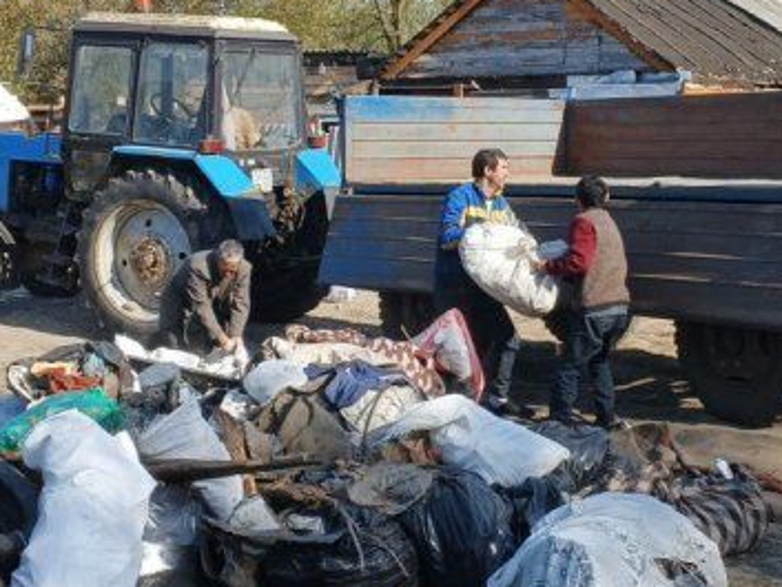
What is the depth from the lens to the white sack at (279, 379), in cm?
703.5
